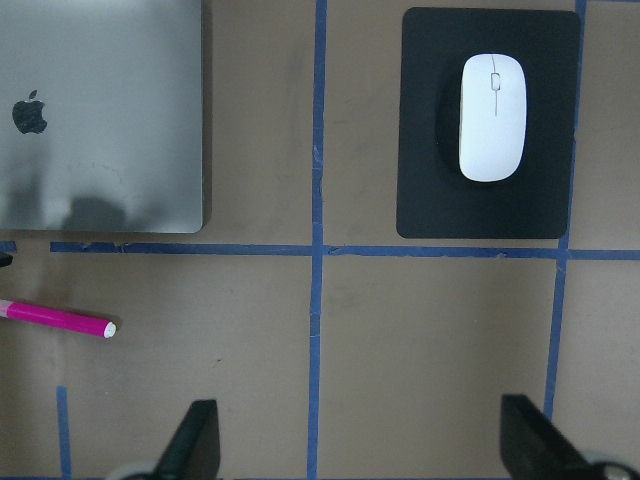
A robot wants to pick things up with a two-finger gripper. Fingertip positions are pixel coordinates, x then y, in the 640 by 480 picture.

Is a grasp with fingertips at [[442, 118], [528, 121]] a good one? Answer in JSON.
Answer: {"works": true}

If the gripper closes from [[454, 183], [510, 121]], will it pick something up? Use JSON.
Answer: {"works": false, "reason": "finger_hits_object"}

